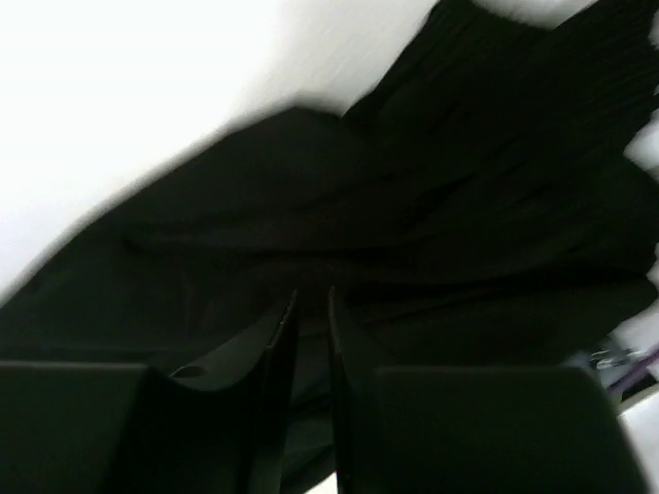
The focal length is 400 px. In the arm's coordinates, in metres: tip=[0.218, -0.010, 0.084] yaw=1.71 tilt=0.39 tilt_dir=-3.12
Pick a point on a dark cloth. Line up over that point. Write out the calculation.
Dark cloth: pixel (475, 205)
Going straight down, the gripper lands at: (312, 222)
Gap right in the image: about 0.084 m
Gap up in the image: about 0.009 m
Image right, in the arm's axes = (cos(yaw), sin(yaw)) = (cos(1.71), sin(1.71)) = (-0.139, 0.990)
Image up, in the arm's axes = (-sin(yaw), cos(yaw)) = (-0.990, -0.139)
Move = gap right * image right + gap up * image up = 0.084 * (-0.139, 0.990) + 0.009 * (-0.990, -0.139) = (-0.021, 0.082) m
Goal = tip + move = (0.218, -0.010) + (-0.021, 0.082) = (0.197, 0.072) m
Distance to move = sqrt((-0.021)^2 + 0.082^2) = 0.085 m
Lined up already (within 0.02 m)? 0.085 >= 0.02, so no
